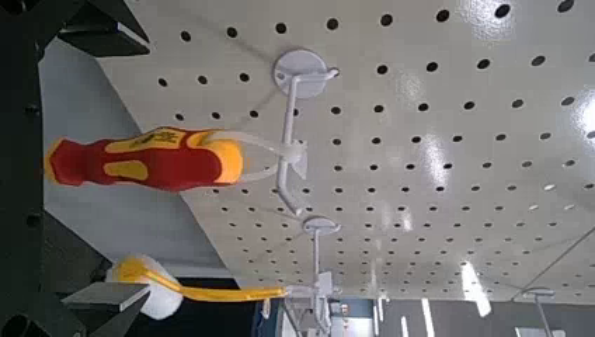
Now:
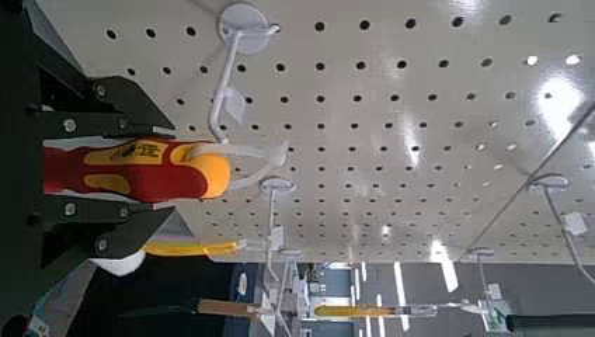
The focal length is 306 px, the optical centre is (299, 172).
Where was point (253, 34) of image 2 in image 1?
[311, 79]
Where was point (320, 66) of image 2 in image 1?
[379, 109]
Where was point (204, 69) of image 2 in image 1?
[254, 114]
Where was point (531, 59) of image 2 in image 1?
out of view
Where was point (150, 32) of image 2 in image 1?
[202, 79]
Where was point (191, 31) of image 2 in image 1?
[245, 77]
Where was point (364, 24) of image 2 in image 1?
[431, 66]
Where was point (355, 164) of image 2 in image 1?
[407, 204]
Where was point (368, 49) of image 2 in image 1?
[432, 91]
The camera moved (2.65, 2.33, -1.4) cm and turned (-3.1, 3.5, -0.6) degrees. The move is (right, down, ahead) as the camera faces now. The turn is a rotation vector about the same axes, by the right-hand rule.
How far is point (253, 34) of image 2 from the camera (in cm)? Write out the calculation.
Same point in image 1: (311, 79)
Lens distortion: small
With the camera's turn undone = (311, 79) rotated by (3.1, -3.5, 0.6) degrees = (293, 61)
Disparity in x = 293 − 253 = 40 px
Pixels from centre = 293 − 299 = -6 px
Depth = (focal length × move right − pixels from centre × move ahead) ÷ disparity = (306 × 2.65 − (-6) × (-1.4)) ÷ 40 = (810.9 − 8.4) ÷ 40 = 802.5 ÷ 40 = 20.1 cm
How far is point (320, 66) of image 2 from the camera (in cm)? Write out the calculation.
Same point in image 1: (379, 109)
Lens distortion: small
With the camera's turn undone = (379, 109) rotated by (3.1, -3.5, 0.6) degrees = (361, 93)
Disparity in x = 361 − 320 = 41 px
Pixels from centre = 361 − 299 = 62 px
Depth = (focal length × move right − pixels from centre × move ahead) ÷ disparity = (306 × 2.65 − 62 × (-1.4)) ÷ 41 = (810.9 − (-86.8)) ÷ 41 = 897.7 ÷ 41 = 21.9 cm
